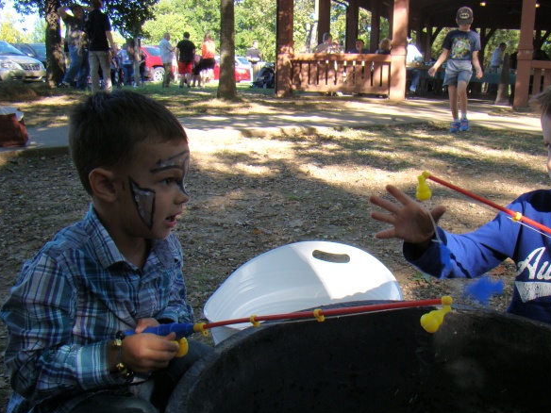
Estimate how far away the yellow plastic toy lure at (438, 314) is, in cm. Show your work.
Edges: (452, 298), (422, 328)
Actual size ≈ 9.9 cm
Size in the image = √((452 − 422)² + (328 − 298)²) = 42 px
Focal length ≈ 620 px
Depth = focal length × actual size / size in the image = 620 × 9.9 / 42 = 146.1 cm
